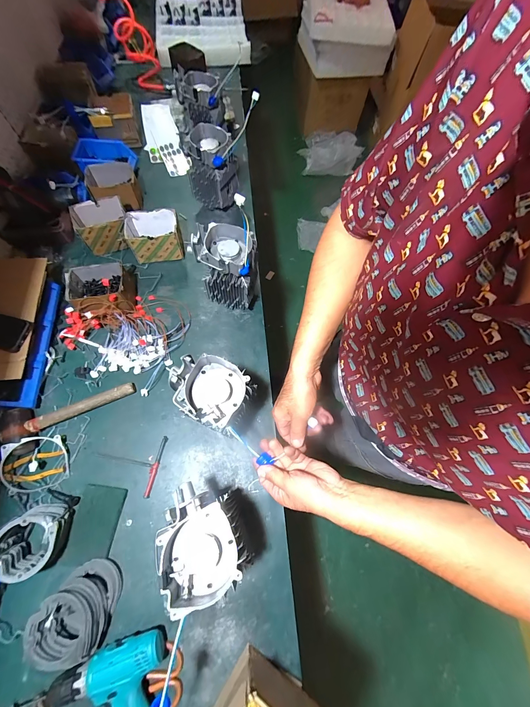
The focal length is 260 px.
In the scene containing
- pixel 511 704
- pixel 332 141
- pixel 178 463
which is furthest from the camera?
pixel 332 141

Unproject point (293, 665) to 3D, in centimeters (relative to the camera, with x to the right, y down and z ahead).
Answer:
(5.2, 58.0, 48.8)

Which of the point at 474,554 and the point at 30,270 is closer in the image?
the point at 474,554

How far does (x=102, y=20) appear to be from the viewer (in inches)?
39.75

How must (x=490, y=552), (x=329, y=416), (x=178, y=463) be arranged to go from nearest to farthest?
(x=490, y=552)
(x=329, y=416)
(x=178, y=463)

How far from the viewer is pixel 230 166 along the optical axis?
801 mm

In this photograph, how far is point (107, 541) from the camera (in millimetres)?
543

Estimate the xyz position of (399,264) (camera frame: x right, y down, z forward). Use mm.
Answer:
(127, -83, 247)

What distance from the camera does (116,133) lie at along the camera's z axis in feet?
2.999

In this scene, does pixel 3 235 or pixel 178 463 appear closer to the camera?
pixel 178 463

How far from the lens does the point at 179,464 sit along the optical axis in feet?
2.002

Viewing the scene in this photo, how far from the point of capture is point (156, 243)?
2.433 feet

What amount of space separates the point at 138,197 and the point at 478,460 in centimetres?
103.2

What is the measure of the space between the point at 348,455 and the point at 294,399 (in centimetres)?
43.7

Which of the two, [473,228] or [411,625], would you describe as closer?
[473,228]

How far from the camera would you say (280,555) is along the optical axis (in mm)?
552

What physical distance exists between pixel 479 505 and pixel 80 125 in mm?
1374

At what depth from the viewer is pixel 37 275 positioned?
2.238 feet

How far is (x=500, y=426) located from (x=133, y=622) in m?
0.700

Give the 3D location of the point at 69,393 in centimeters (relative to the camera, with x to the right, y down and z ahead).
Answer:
(-47.8, 9.9, 64.1)

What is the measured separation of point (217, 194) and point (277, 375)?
3.093 feet

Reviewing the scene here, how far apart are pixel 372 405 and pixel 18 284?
886mm

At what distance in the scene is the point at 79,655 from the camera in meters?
0.432
